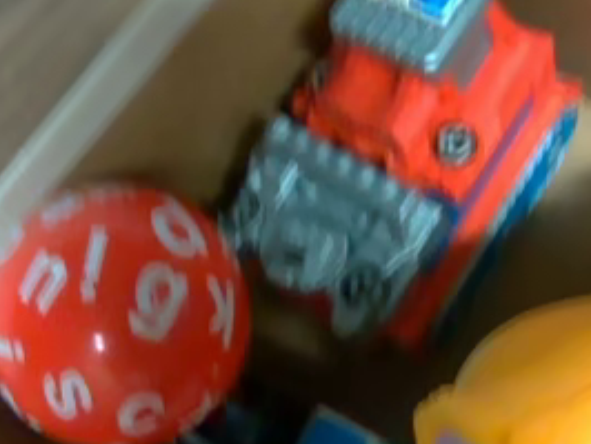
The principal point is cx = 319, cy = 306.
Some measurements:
What is the position of the red lettered ball in inches, measured from the camera along the axes x right, y down, z forward?
(-1.7, 0.1, 5.9)
